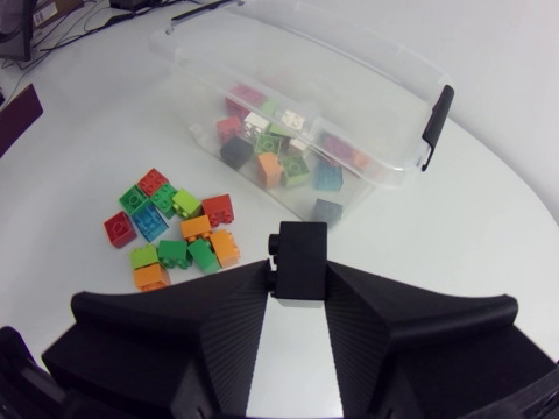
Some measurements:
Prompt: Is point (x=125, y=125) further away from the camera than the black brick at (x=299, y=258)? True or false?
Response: True.

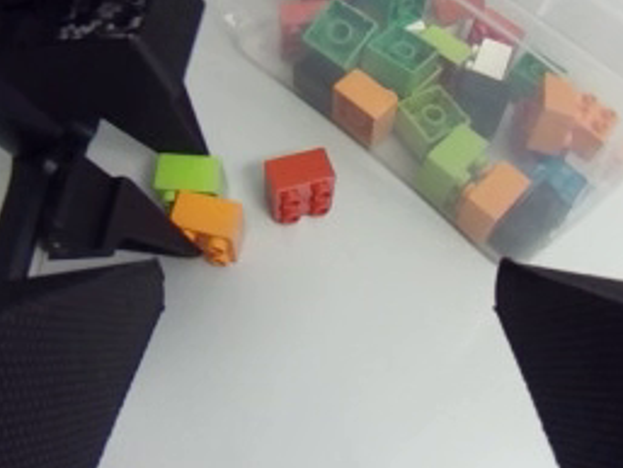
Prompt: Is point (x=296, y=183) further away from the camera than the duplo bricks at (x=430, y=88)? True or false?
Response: True.

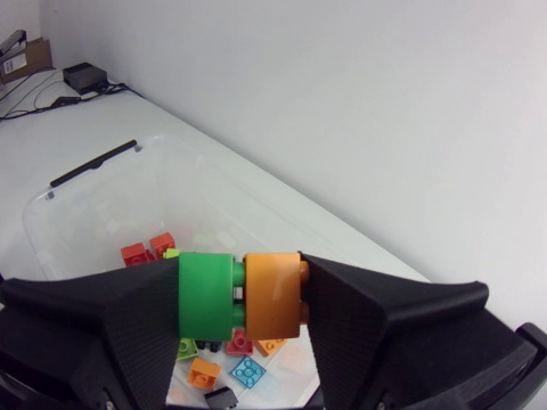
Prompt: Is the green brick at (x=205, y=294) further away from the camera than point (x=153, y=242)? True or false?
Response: False.

